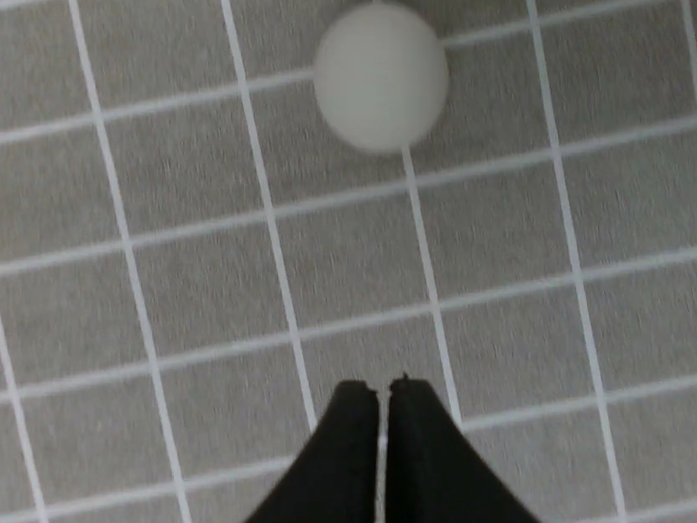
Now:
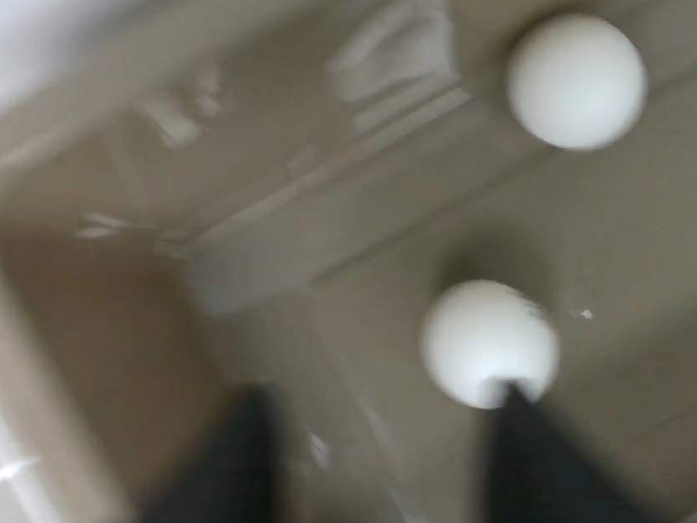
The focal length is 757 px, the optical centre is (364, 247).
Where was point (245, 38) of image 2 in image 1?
out of view
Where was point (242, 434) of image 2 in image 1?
on the gripper
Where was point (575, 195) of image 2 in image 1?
out of view
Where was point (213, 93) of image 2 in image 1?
out of view
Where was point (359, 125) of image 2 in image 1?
out of view
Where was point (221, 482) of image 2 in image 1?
on the gripper
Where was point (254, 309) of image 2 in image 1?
out of view
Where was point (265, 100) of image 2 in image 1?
out of view
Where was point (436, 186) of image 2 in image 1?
out of view
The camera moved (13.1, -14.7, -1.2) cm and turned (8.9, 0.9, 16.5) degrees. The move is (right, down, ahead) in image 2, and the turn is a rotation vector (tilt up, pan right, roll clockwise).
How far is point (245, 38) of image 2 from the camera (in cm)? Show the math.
In image 1: out of view, so can't triangulate
Depth by eye: about 17.2 cm
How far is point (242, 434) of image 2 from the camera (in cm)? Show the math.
In image 1: it moves with the camera, so can't triangulate
Depth by eye: about 9.6 cm
